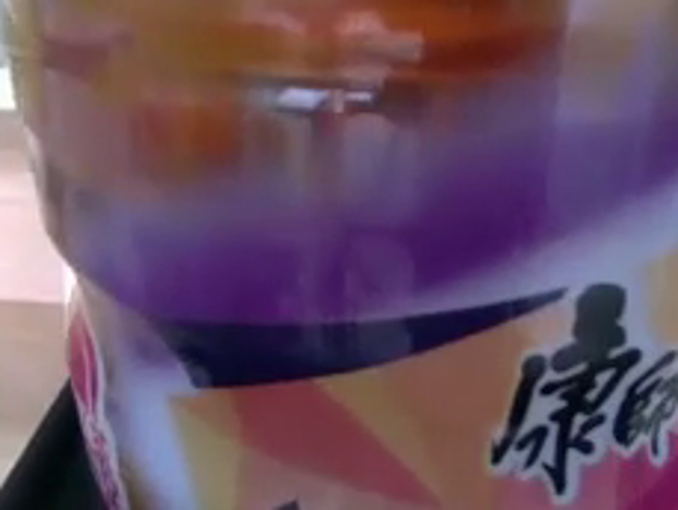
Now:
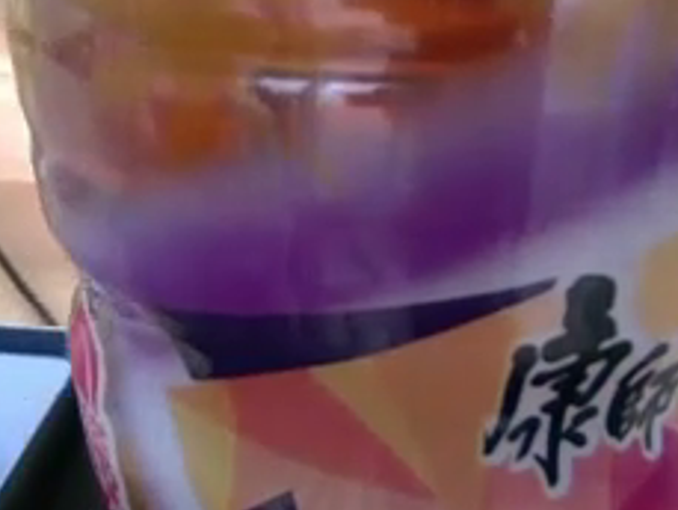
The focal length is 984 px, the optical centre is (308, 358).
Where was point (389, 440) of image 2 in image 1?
moved
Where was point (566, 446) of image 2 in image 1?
on the gripper
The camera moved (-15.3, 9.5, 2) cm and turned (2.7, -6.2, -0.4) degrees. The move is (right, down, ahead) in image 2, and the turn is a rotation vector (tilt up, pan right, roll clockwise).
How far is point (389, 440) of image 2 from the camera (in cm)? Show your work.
Match in image 1: it moved, so can't triangulate
Depth by eye ≈ 6.7 cm
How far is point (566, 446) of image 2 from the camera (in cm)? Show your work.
Match in image 1: it moves with the camera, so can't triangulate
Depth by eye ≈ 6.7 cm
